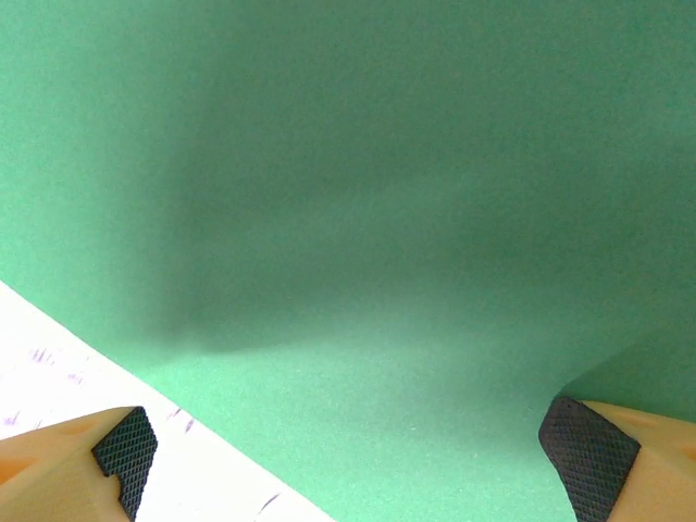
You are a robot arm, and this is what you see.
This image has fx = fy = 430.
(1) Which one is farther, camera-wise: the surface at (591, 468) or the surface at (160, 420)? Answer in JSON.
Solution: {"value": "surface at (160, 420)"}
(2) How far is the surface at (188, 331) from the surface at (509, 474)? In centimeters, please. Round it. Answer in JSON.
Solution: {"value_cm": 9}
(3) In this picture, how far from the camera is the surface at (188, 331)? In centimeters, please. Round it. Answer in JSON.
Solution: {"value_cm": 11}
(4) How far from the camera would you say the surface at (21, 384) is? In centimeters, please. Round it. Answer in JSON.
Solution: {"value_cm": 13}
